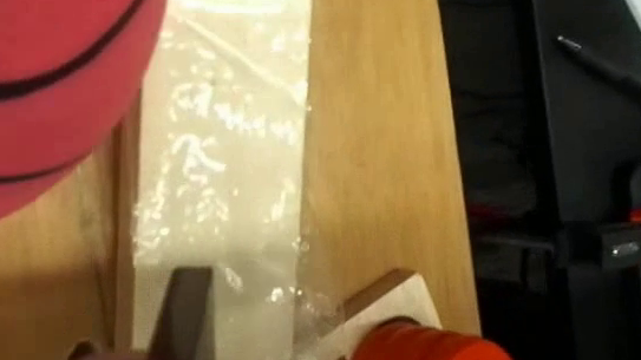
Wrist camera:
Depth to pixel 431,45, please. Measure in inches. 12.5
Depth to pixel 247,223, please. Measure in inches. 9.9
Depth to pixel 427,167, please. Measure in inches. 12.5
